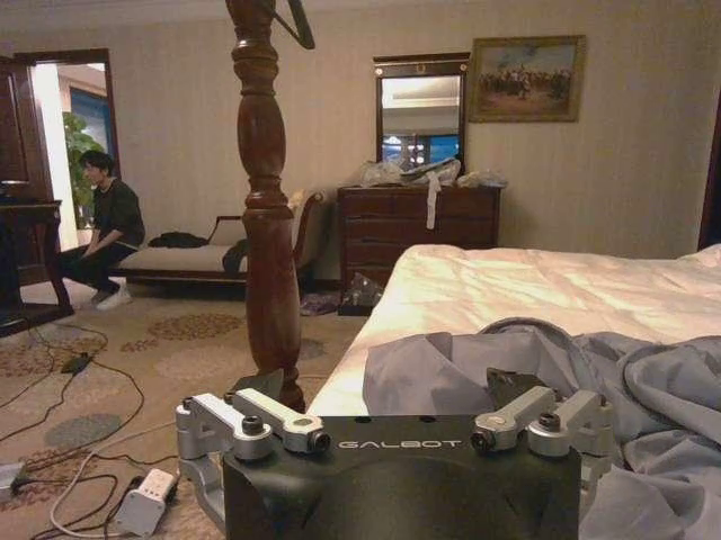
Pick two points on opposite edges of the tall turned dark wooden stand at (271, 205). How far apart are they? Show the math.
Actual span ≈ 7.1 cm
Edges: (246, 207), (287, 204)
Apparent span = √((287 − 246)² + (207 − 204)²) = 41 px
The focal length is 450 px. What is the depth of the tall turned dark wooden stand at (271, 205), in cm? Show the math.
Distance from the camera = focal length × actual span / apparent span = 450 × 7.1 / 41 = 77.9 cm
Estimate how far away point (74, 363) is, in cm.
223.8
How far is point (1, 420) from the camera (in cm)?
171.2
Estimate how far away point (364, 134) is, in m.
3.715
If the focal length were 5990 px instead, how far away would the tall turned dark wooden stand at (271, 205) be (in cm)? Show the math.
Distance from the camera = focal length × actual span / apparent span = 5990 × 7.1 / 41 = 1037.3 cm
